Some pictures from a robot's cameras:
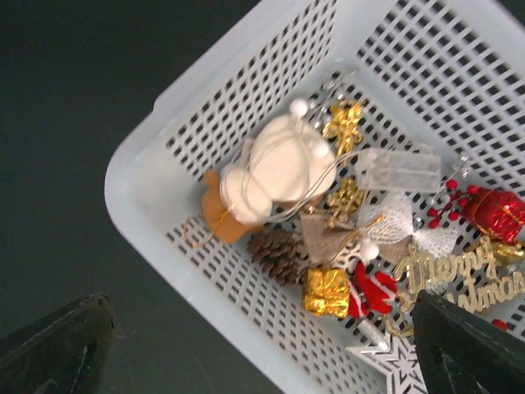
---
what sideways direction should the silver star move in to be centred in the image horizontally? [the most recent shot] Left
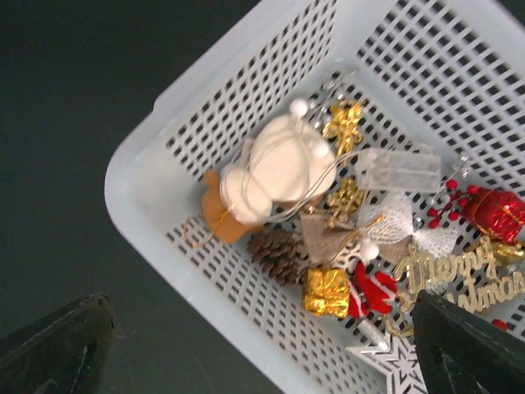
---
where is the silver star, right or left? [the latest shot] Right
